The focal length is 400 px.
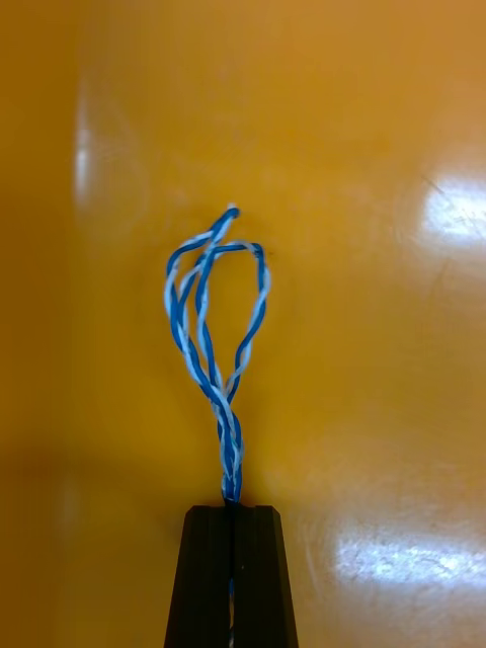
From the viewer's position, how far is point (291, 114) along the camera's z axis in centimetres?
8.7

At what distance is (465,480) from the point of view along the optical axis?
10.9cm

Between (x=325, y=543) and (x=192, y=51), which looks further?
(x=325, y=543)

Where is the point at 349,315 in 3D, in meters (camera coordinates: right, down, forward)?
(0.028, -0.002, 0.097)

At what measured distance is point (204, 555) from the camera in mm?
87

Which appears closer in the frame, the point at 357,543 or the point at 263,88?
the point at 263,88

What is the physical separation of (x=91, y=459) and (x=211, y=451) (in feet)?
0.101

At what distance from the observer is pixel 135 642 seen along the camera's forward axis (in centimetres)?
11.5

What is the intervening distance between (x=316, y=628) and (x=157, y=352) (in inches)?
3.77

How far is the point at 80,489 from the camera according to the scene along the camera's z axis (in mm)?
104

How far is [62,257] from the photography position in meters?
0.091

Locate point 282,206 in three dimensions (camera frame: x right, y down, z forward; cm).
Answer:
(1.1, -2.7, 9.1)

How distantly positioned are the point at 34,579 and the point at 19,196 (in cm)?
10.1

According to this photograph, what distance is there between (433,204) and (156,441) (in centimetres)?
8.9

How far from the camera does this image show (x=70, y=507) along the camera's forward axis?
105 mm

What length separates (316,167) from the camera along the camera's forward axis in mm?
89

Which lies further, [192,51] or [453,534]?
[453,534]

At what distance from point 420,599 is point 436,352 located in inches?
3.00

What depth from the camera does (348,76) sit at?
0.086 metres

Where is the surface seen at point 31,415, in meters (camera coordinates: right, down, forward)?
(-0.050, 0.023, 0.099)
